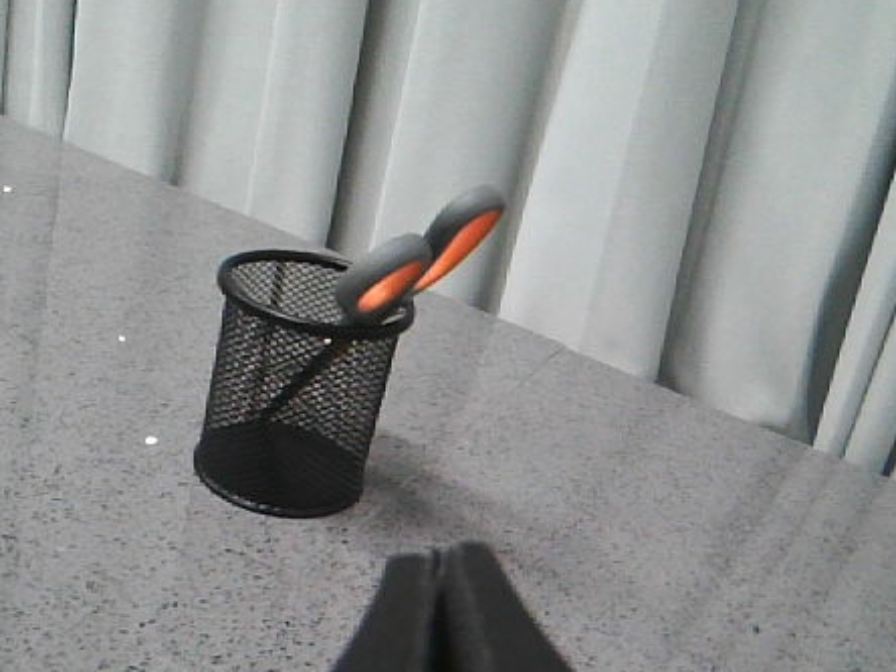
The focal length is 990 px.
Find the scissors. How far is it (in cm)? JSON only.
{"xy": [410, 263], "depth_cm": 37.6}
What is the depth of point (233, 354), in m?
0.420
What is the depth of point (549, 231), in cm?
72.0
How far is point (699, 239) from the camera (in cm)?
71.6
